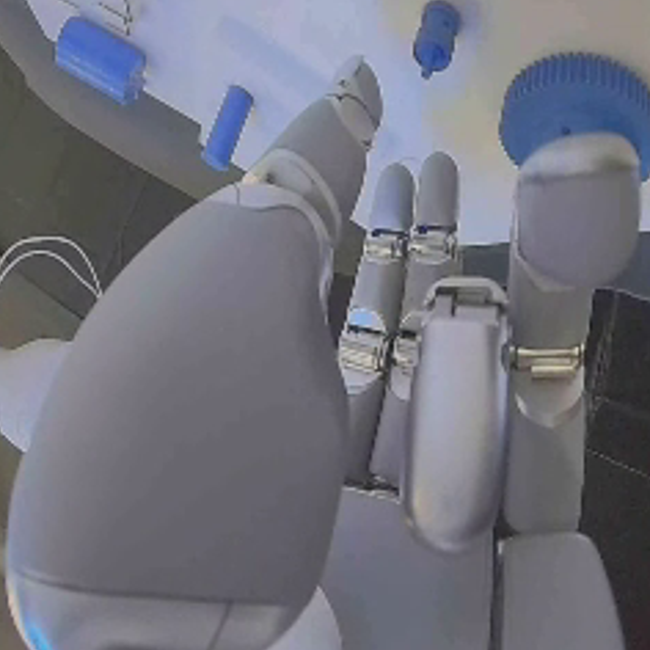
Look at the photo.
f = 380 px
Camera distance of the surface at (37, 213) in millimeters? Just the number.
1012
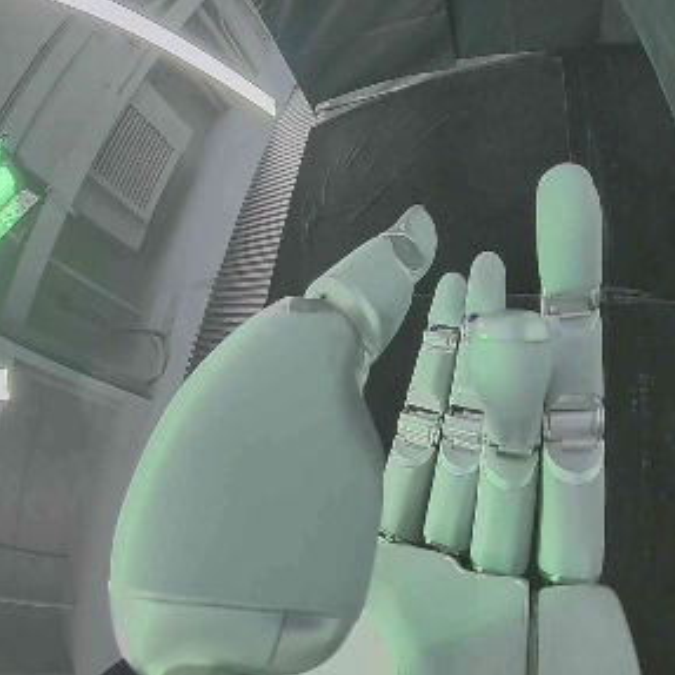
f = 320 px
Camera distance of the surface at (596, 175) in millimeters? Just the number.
637
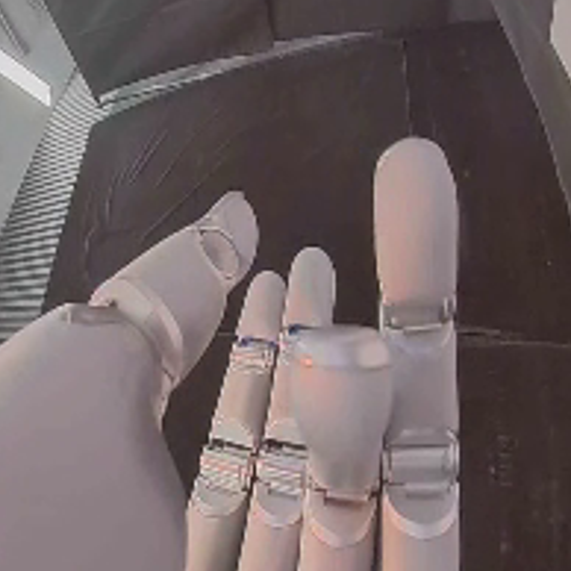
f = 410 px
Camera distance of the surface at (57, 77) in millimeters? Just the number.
1657
